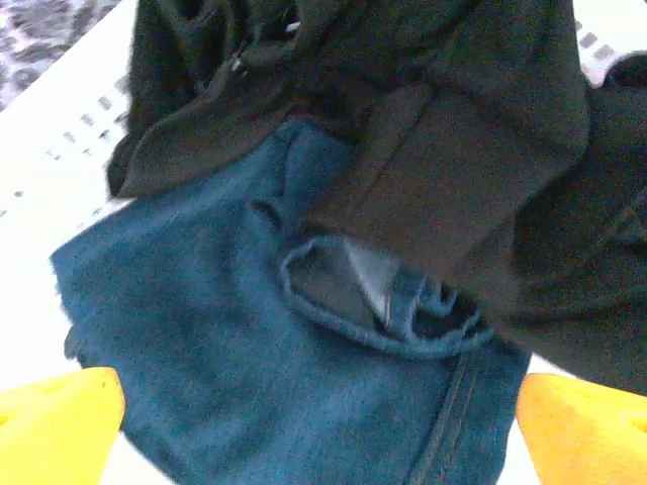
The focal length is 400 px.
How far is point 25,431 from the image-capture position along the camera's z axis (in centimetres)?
6.5

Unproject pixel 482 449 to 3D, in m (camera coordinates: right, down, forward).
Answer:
(0.069, 0.084, 0.164)

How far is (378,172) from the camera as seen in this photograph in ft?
0.566

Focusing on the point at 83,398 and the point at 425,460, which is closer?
the point at 83,398

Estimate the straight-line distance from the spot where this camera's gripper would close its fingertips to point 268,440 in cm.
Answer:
8.7

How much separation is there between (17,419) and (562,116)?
217 millimetres

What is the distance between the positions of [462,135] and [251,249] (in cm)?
11.0

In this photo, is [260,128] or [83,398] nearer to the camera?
[83,398]

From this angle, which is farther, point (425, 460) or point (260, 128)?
point (260, 128)

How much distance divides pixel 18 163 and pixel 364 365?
16.7 centimetres

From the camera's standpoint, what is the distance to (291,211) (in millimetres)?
200

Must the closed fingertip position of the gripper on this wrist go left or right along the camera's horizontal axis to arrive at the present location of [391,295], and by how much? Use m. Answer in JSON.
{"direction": "right", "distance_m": 0.033}

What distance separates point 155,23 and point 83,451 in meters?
0.154

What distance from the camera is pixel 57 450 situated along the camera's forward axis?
73 millimetres

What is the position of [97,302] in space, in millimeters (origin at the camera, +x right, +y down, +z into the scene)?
(-100, 26, 181)

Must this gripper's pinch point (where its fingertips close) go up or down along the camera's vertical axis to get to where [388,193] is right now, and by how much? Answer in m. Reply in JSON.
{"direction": "up", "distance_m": 0.057}

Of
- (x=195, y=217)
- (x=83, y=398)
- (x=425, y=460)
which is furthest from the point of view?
(x=195, y=217)

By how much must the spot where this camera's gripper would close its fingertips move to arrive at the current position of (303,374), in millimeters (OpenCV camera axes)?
(-6, 21, 77)

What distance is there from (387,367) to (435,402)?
0.080 feet

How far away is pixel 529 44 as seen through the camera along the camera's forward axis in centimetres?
19.0

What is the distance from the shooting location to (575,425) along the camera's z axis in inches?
2.96

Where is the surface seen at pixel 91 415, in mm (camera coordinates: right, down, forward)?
(-48, 36, 83)

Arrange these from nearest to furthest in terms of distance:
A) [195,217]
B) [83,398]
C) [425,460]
[83,398], [425,460], [195,217]

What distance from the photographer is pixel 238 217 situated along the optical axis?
0.196 m

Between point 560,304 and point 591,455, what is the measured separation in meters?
0.112

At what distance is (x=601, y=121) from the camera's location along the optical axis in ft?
0.610

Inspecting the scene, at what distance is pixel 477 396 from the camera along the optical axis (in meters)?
0.170
